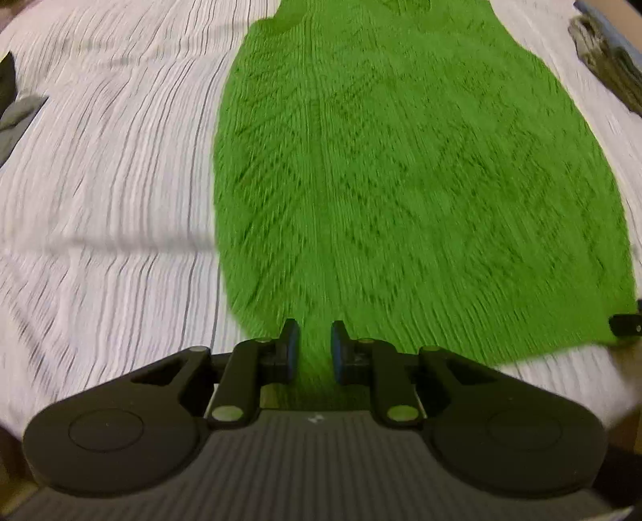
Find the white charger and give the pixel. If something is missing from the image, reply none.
none
I'd like the distance from the camera to the surface at 490,118. (Unit: mm) Roughly is fine. Just the number.
216
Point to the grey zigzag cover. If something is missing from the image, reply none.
none
Less than 140 mm from the camera: is that where the white striped bed cover at 100,180 is? True or false? If something is missing from the image, reply none.
false
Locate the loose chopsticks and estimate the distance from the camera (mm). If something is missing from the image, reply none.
none
